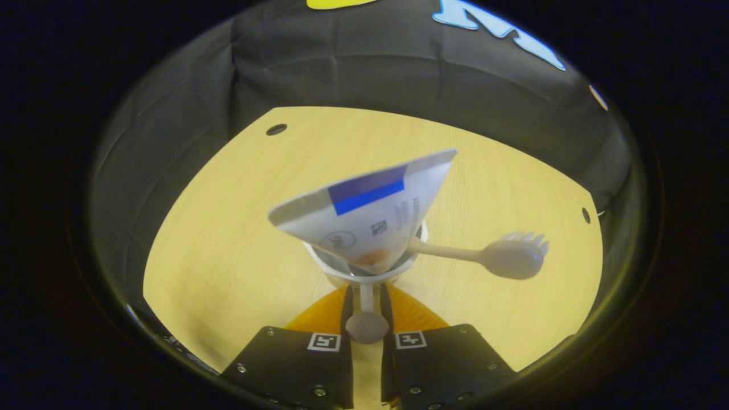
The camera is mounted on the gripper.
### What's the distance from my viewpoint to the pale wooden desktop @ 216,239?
0.205m

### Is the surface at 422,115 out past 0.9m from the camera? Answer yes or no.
no

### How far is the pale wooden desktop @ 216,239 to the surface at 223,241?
0.019m

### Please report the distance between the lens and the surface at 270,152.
0.303m

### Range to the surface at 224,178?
0.273m

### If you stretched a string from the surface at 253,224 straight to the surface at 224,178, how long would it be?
0.163m

